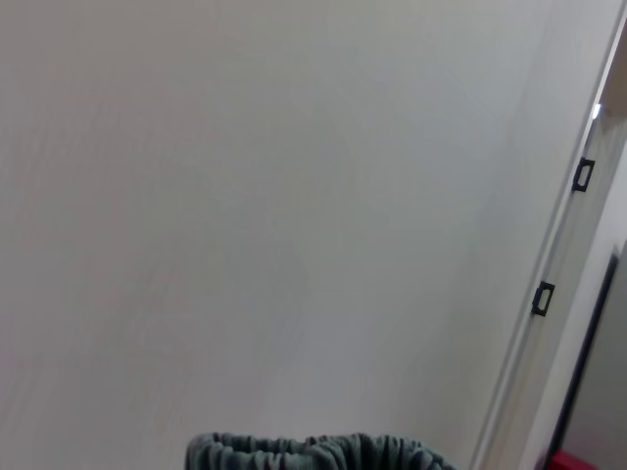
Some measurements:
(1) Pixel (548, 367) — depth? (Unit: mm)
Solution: 1625 millimeters
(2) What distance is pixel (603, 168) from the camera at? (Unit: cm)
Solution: 164.1 centimeters
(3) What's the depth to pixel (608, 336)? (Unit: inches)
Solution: 80.9 inches
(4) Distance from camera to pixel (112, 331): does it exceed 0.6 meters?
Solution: no
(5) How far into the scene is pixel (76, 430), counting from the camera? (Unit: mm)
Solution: 378 millimeters
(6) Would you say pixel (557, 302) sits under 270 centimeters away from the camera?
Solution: yes
